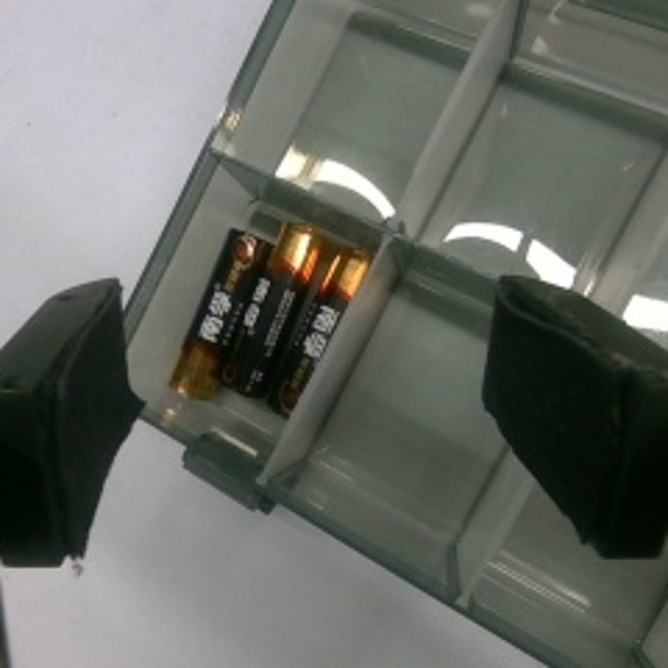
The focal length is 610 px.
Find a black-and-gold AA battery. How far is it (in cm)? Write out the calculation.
Location: (246, 251)
Edge pixels: (189, 397), (251, 236)
Apparent size = √((251 − 189)² + (397 − 236)²) = 173 px
Actual size ≈ 4.8 cm
Distance = focal length × actual size / apparent size = 610 × 4.8 / 173 = 16.9 cm
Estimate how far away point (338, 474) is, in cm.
17.1
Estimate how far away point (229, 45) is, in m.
0.189
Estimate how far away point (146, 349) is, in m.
0.189
